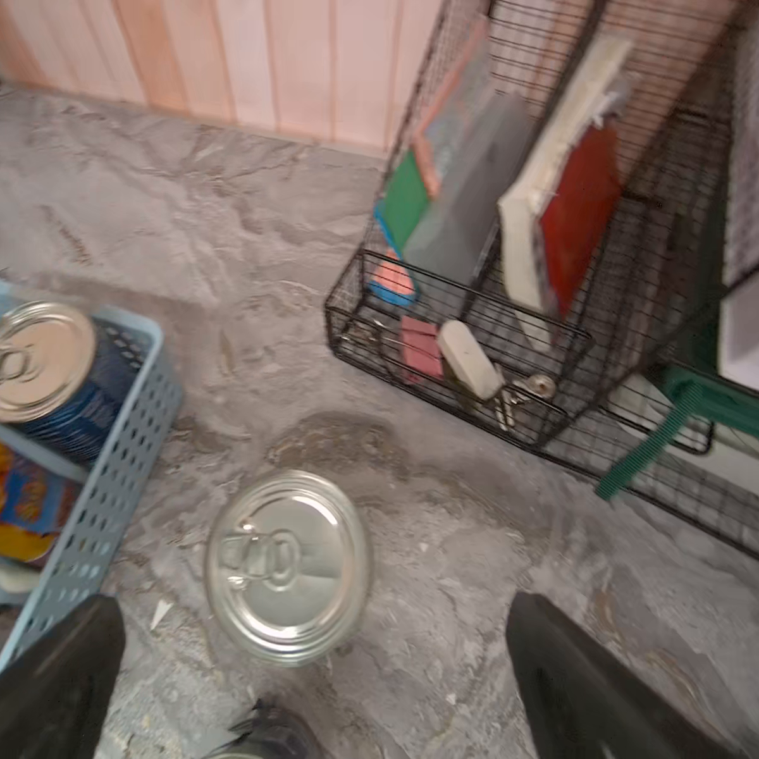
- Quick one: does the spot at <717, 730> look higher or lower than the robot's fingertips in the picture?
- Lower
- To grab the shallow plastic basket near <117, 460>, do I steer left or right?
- Left
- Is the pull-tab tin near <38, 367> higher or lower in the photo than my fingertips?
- Higher
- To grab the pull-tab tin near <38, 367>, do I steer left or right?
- Left
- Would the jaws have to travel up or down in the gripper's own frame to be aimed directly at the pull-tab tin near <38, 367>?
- Down
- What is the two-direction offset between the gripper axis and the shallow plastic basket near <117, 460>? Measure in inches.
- Left 5.7 in, then down 3.7 in
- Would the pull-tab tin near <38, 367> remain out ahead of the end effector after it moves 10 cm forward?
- Yes
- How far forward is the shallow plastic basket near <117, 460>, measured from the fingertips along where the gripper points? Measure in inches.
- 6.9 in
